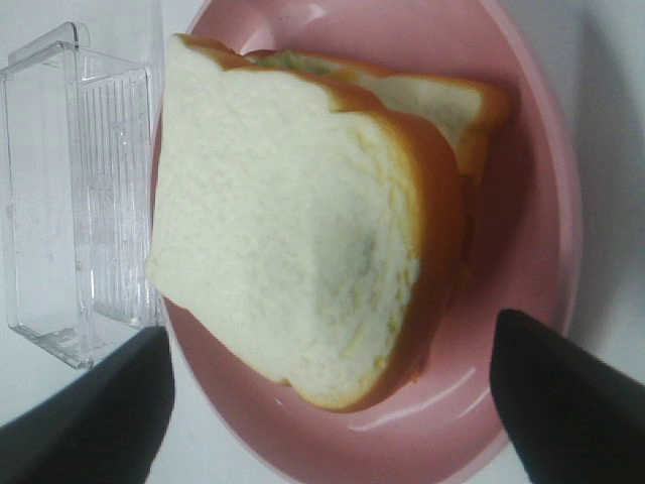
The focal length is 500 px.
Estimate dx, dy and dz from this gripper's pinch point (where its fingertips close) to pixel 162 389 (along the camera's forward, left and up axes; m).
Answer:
(-0.008, 0.036, -0.006)

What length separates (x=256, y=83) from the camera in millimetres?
161

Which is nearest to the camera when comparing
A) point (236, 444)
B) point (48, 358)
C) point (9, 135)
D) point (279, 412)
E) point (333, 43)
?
point (333, 43)

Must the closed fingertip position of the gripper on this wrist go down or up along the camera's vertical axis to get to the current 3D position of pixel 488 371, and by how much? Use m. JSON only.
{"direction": "down", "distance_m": 0.018}

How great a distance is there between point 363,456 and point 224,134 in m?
0.13

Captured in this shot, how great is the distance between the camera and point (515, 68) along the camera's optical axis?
141 millimetres

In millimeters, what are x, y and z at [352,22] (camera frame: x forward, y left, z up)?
(193, -11, 77)

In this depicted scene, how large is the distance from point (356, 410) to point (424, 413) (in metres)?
0.05

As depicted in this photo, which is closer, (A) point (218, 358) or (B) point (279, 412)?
(B) point (279, 412)

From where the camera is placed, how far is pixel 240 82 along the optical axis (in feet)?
0.55

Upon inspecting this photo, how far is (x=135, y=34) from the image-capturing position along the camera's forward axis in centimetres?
31.8

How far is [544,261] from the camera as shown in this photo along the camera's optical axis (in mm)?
147

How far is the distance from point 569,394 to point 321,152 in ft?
0.29

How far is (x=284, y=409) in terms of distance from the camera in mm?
230

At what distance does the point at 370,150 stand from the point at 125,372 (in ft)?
0.26

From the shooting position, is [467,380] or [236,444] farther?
[236,444]

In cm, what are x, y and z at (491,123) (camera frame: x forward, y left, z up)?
(14.9, -5.0, 2.9)

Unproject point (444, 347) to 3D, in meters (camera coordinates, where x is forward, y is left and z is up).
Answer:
(0.181, -0.044, -0.044)

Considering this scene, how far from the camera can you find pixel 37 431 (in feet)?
0.25

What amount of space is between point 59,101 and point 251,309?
320mm

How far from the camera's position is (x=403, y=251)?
0.430 ft

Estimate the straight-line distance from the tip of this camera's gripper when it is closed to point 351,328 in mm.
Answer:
25

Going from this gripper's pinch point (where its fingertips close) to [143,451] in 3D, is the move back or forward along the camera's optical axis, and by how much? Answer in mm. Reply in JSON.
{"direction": "back", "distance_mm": 18}

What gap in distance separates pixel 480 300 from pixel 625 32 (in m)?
0.09

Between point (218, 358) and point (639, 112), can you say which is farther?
point (218, 358)

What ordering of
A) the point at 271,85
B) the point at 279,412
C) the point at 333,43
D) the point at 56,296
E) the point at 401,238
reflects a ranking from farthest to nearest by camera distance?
the point at 56,296 → the point at 279,412 → the point at 333,43 → the point at 271,85 → the point at 401,238

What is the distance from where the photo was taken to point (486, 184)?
0.16 meters
